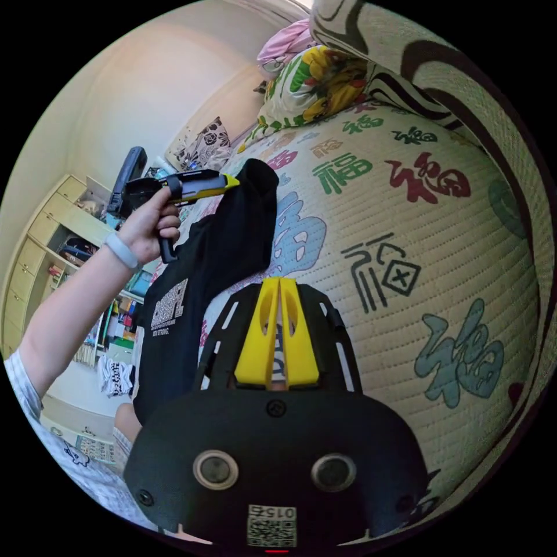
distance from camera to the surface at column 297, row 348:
70 mm.
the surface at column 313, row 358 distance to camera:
66 mm.
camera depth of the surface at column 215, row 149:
1177 mm.
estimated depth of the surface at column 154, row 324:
501 mm.
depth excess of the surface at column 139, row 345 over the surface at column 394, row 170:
483 mm.
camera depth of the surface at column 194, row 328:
288 mm.
